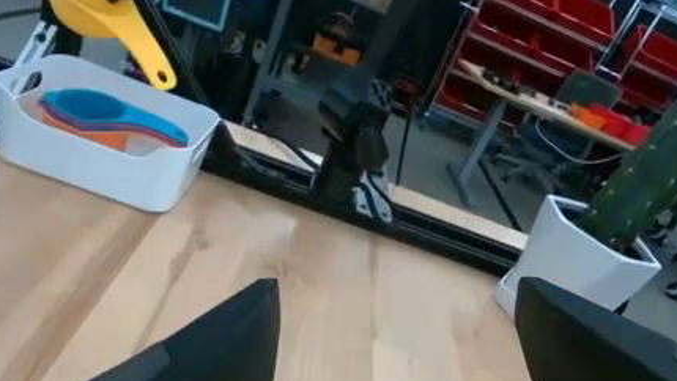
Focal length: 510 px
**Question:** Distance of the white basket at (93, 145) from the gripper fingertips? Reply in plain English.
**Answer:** roughly 17.2 inches

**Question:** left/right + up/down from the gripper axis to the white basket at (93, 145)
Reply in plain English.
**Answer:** The gripper should go 9.6 inches left and 2.0 inches down.

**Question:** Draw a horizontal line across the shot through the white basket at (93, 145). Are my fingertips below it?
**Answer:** Yes.

